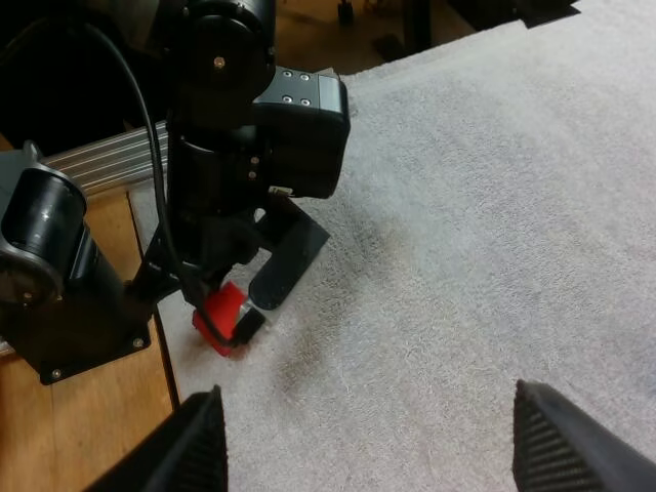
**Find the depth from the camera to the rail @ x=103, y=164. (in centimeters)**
Its depth is about 67.1 cm.

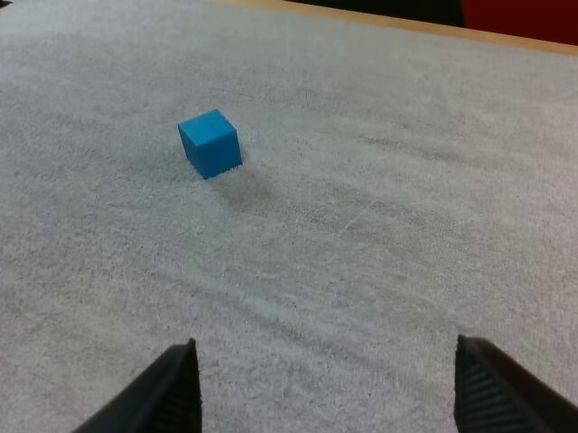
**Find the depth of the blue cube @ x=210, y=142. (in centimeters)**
Its depth is about 47.5 cm.

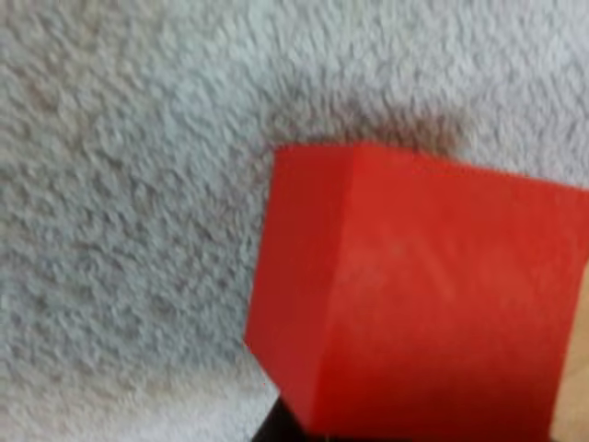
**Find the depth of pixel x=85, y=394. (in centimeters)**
Its depth is about 12.5 cm.

